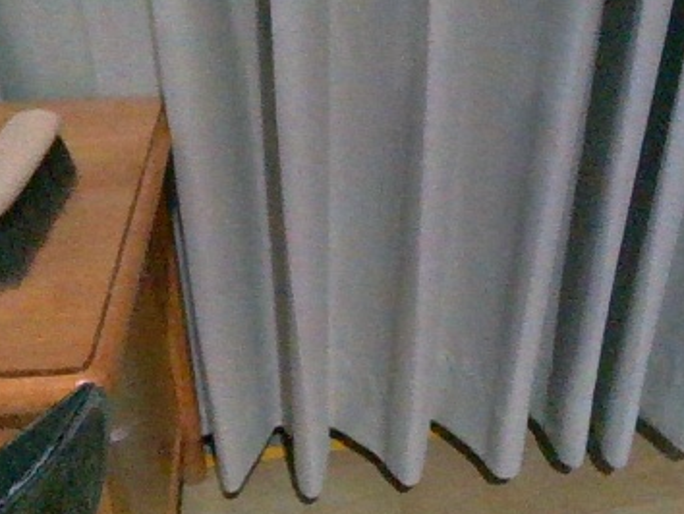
Question: Find the difference in distance from the camera, the spot at pixel [659, 300] versus the spot at pixel [14, 196]. Report lengths in inches. A rough figure will do.
Answer: 15 inches

Question: Find the difference in distance from the camera, the spot at pixel [574, 404] versus the spot at pixel [431, 87]. Report lengths in inches. A rough figure will do.
Answer: 9 inches

Question: Find the difference in distance from the camera, the spot at pixel [657, 445] versus the spot at pixel [551, 85]. Report lengths in inches. A rough figure will do.
Answer: 12 inches

Question: Is distance camera to the spot at pixel [387, 238] smaller than 15 inches? True or false?
Answer: false

